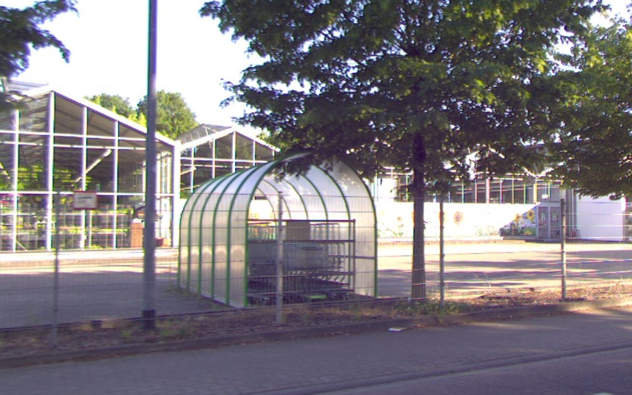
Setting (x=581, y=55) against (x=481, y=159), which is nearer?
(x=481, y=159)

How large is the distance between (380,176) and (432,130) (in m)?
1.38

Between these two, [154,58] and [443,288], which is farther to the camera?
[443,288]

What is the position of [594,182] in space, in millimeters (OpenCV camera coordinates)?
(6033, -304, 12495)

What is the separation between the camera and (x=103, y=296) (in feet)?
35.4

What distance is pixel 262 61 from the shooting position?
29.5ft

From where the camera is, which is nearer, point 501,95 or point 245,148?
point 501,95

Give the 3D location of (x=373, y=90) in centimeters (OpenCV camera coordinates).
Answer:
(85, -150, 876)

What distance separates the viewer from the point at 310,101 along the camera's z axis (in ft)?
29.1

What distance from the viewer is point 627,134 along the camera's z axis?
13.2 m

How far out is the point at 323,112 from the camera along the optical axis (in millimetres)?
8229

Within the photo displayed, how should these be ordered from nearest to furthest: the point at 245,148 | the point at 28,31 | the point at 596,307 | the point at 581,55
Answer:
the point at 28,31
the point at 596,307
the point at 581,55
the point at 245,148

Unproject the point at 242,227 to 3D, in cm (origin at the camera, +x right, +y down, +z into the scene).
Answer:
(-111, 44, 961)

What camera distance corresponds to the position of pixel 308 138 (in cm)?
1022

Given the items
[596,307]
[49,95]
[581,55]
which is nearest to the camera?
[596,307]

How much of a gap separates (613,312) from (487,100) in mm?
3670

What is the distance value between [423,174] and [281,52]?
3220 millimetres

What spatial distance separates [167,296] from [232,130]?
19.1 metres

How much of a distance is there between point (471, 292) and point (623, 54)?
5.25 meters

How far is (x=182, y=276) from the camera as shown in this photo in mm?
12611

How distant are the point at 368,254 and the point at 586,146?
539 cm

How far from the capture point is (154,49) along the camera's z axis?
800 cm

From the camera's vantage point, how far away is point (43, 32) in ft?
28.1
